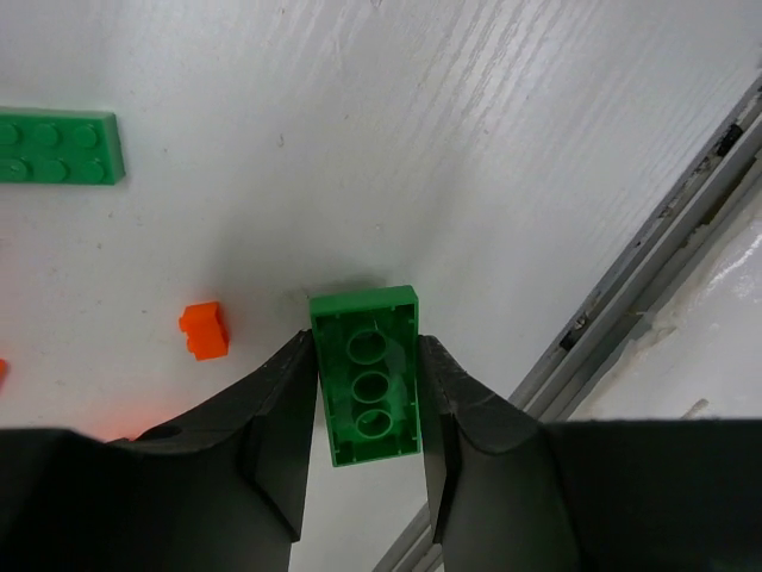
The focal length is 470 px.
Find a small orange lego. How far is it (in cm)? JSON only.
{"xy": [203, 324], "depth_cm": 14.0}
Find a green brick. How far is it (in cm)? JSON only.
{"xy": [363, 330], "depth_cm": 13.2}
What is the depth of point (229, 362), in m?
0.155
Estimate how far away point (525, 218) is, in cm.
15.1
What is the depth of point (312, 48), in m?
0.115
